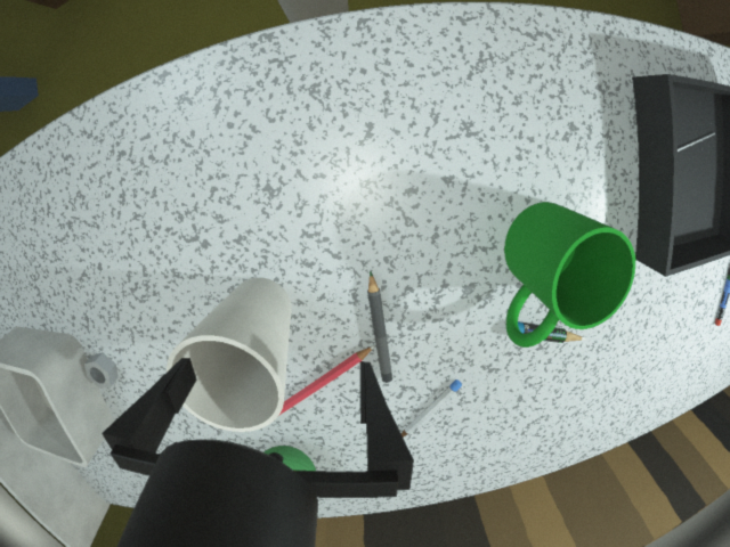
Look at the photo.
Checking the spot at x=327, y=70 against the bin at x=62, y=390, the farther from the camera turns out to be the bin at x=62, y=390.
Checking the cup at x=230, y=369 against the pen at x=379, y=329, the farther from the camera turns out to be the pen.
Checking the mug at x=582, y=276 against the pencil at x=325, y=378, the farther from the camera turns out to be the pencil.
